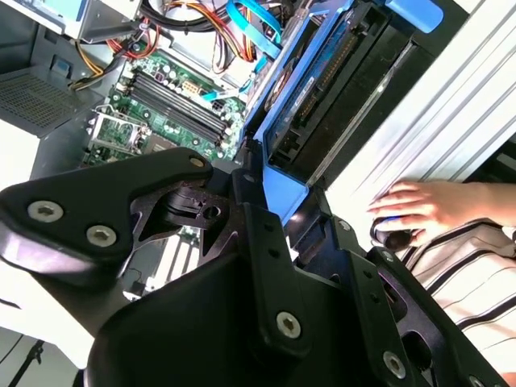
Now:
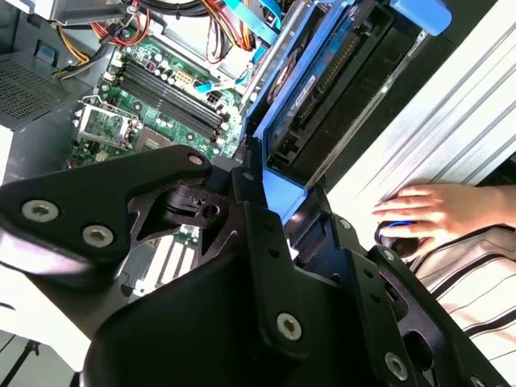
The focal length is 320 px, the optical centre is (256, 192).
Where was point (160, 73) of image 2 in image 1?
[168, 83]
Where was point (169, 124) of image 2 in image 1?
[176, 130]
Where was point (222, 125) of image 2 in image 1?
[226, 130]
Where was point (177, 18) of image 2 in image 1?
[186, 33]
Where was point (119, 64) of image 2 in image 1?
[130, 75]
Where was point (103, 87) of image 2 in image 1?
[114, 97]
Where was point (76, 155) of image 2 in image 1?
[88, 161]
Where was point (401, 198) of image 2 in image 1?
[393, 194]
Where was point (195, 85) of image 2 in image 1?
[201, 93]
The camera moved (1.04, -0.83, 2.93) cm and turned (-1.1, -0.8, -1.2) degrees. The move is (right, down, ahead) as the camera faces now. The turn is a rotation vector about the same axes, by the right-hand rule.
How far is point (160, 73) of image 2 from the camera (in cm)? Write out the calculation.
Match in image 1: (168, 83)
Lens distortion: small
Without the rotation = (168, 83) rotated by (1.1, 0.8, 1.2) degrees = (175, 75)
Disparity in x = 175 − 160 = 15 px
Pixels from centre = 175 − 256 = -81 px
Depth = (focal length × move right − pixels from centre × move ahead) ÷ disparity = (320 × 1.04 − (-81) × 2.93) ÷ 15 = (332.8 − (-237.33)) ÷ 15 = 570.13 ÷ 15 = 38.0 cm
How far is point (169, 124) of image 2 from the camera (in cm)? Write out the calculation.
Match in image 1: (176, 130)
Lens distortion: small
Without the rotation = (176, 130) rotated by (1.1, 0.8, 1.2) degrees = (182, 122)
Disparity in x = 182 − 169 = 13 px
Pixels from centre = 182 − 256 = -74 px
Depth = (focal length × move right − pixels from centre × move ahead) ÷ disparity = (320 × 1.04 − (-74) × 2.93) ÷ 13 = (332.8 − (-216.82)) ÷ 13 = 549.62 ÷ 13 = 42.3 cm
